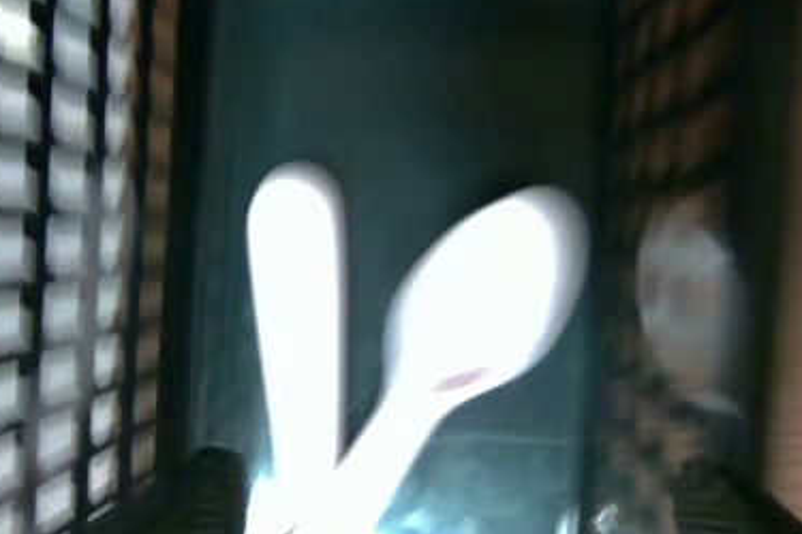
fingertip plane to the white spoon at (480, 310) - 7.3 cm
TCP lateral offset to the white spoon at (480, 310) - 0.5 cm to the right
